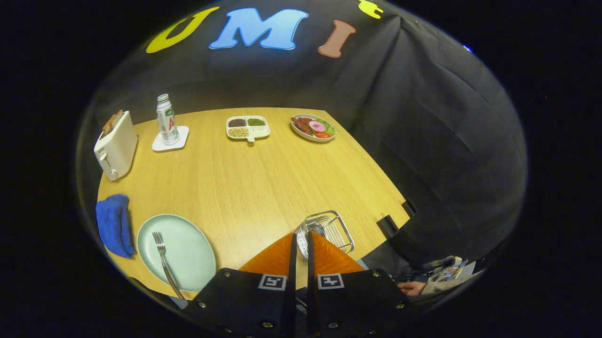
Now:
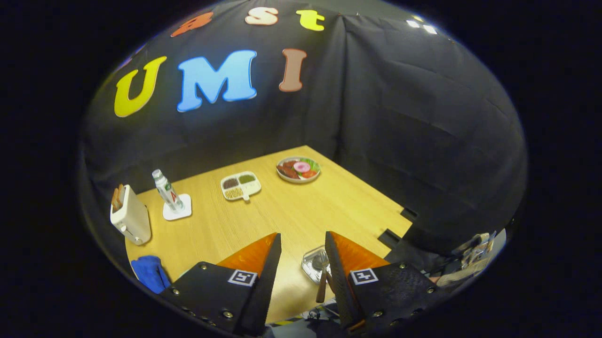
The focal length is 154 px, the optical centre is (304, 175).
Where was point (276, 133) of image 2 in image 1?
[299, 90]
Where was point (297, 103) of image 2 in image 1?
[330, 69]
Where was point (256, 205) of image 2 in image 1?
[259, 150]
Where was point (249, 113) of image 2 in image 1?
[281, 64]
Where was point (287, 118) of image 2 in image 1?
[315, 79]
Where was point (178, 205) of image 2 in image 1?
[172, 135]
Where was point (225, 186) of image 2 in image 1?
[230, 124]
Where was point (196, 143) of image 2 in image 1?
[214, 80]
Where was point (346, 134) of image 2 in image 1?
[368, 112]
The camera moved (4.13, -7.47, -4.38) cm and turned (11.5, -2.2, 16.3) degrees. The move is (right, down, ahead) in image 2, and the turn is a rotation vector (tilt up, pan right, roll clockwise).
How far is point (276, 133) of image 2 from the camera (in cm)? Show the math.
Same point in image 1: (299, 90)
Lens distortion: too large to triangulate
Estimated depth: about 88.3 cm
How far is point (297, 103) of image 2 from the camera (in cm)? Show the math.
Same point in image 1: (330, 69)
Lens distortion: too large to triangulate
Estimated depth: about 83.7 cm
